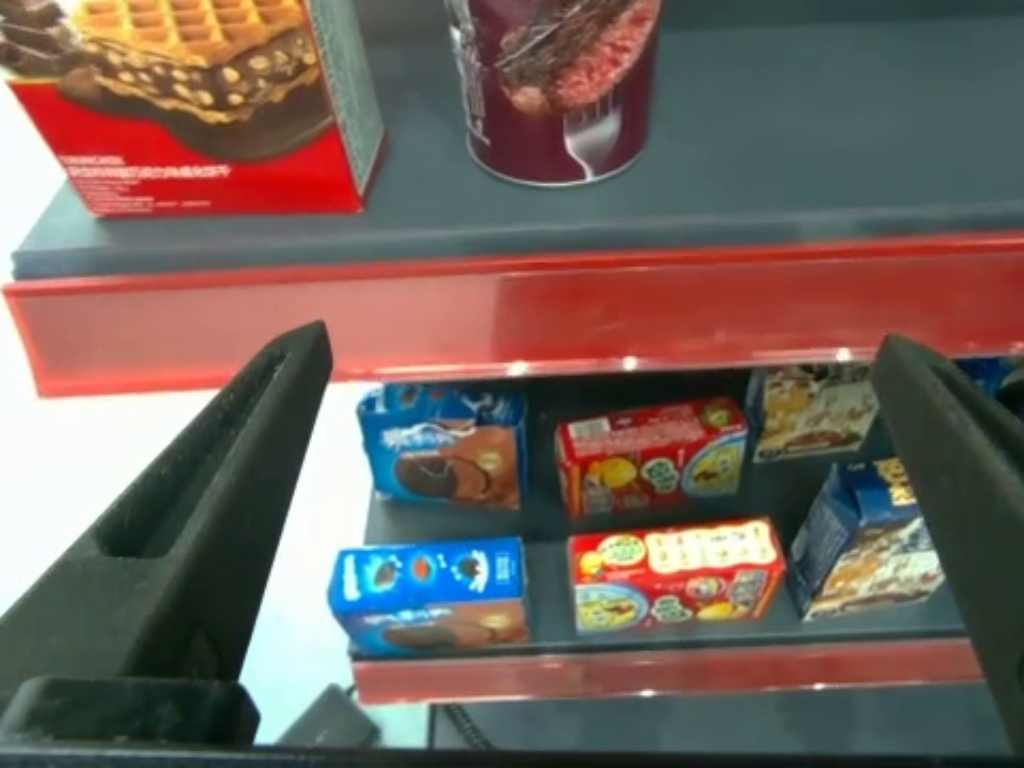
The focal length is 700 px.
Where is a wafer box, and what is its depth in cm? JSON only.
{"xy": [197, 99], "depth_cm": 20.8}
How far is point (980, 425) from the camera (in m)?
0.101
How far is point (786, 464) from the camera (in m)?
0.652
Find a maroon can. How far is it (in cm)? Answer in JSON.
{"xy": [553, 54], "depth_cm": 21.0}
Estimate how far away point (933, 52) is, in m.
0.288
